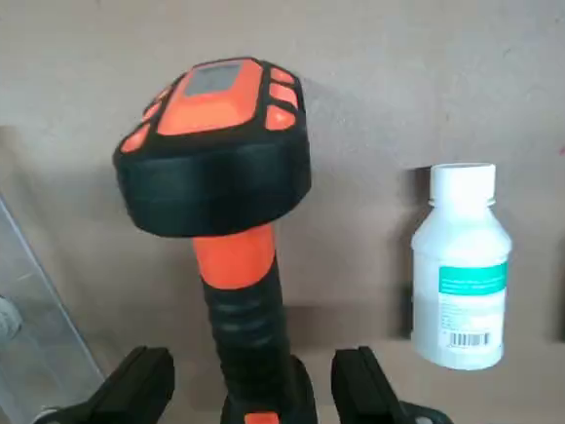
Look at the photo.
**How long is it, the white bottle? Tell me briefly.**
About 0.100 metres.

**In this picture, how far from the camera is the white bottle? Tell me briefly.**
That's 0.177 metres.

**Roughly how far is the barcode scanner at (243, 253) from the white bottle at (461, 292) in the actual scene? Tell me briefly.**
Around 0.110 metres, point to point.

